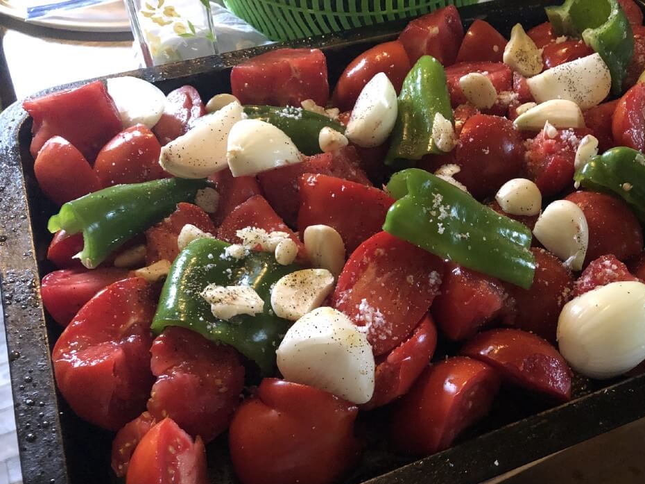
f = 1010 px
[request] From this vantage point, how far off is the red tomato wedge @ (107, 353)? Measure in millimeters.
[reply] 437 millimeters.
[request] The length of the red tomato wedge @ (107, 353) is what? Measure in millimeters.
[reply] 65 millimeters.
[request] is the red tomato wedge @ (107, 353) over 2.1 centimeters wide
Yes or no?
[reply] Yes.
